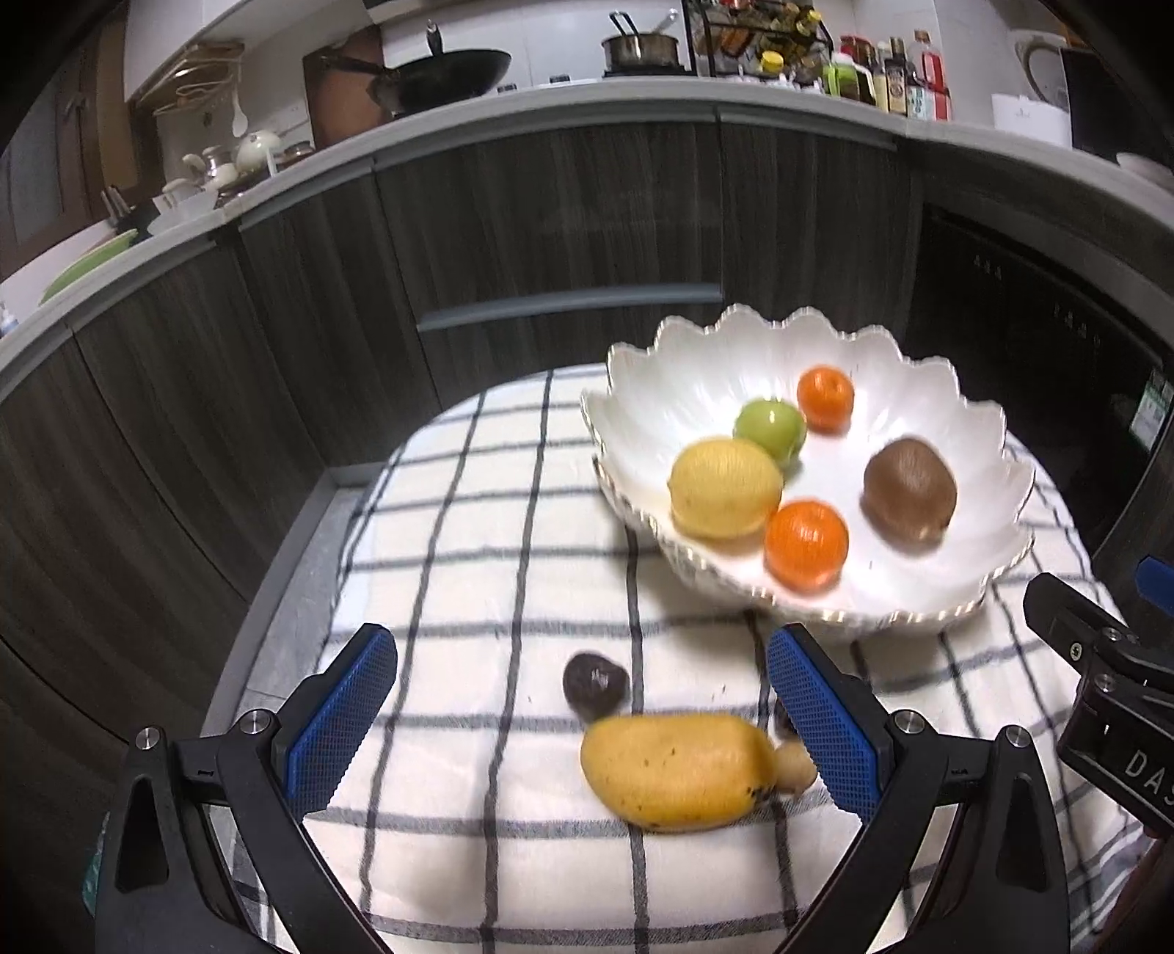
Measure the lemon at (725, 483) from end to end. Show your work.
Real span ≈ 5.3 cm
Endpoints: (725, 437), (725, 539)
Span in pixels = 539 − 437 = 102 px
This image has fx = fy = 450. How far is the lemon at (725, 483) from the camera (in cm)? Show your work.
Distance from the camera = focal length × real span ÷ span in pixels = 450 × 5.3 ÷ 102 = 23.4 cm
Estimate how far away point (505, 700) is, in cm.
19.9
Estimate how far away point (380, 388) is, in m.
0.905
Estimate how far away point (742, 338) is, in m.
0.333
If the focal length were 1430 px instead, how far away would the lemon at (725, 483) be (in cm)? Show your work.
Distance from the camera = focal length × real span ÷ span in pixels = 1430 × 5.3 ÷ 102 = 74.3 cm
